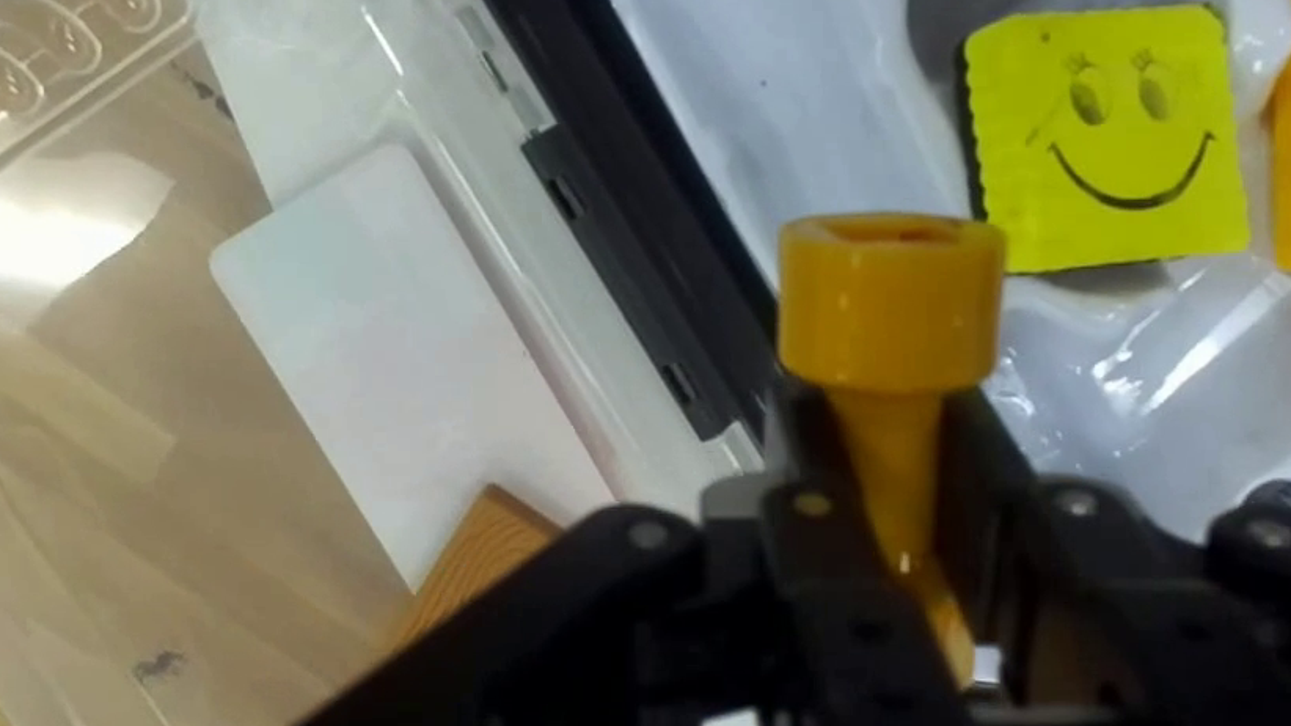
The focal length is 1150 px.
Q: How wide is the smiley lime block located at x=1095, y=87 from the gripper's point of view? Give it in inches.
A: Around 2.0 in
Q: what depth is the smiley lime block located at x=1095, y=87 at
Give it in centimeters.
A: Around 22.7 cm
